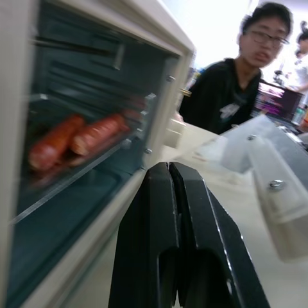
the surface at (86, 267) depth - 8 in
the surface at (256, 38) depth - 36 in
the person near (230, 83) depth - 40 in
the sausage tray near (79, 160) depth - 9 in
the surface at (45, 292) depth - 6 in
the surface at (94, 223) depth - 9 in
